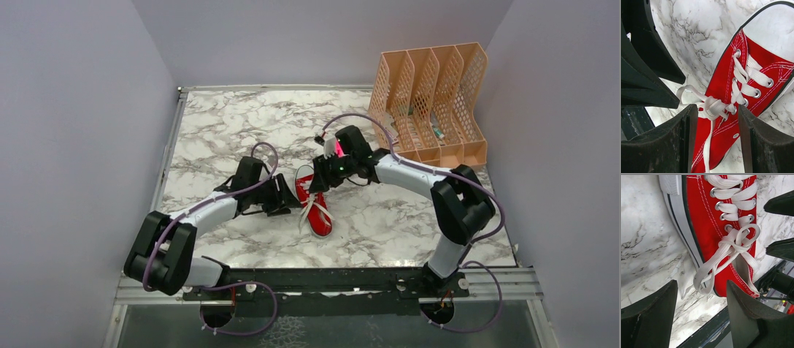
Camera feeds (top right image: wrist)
The separation between the fingertips and the knot located at (713, 107) measures 2.6 centimetres.
